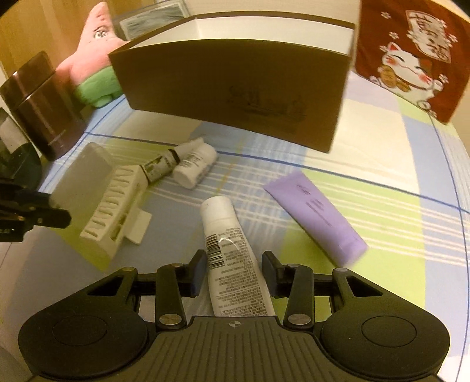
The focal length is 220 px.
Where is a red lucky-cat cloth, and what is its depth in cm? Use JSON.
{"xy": [390, 56], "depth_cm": 25.2}
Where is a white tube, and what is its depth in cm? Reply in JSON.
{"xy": [238, 292], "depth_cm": 11.8}
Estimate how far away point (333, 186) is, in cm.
20.5
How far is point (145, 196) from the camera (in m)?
0.225
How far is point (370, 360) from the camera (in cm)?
3.6
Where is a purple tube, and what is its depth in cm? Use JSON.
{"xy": [296, 194], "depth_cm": 19.2}
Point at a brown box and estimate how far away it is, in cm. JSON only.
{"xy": [270, 73], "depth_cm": 18.1}
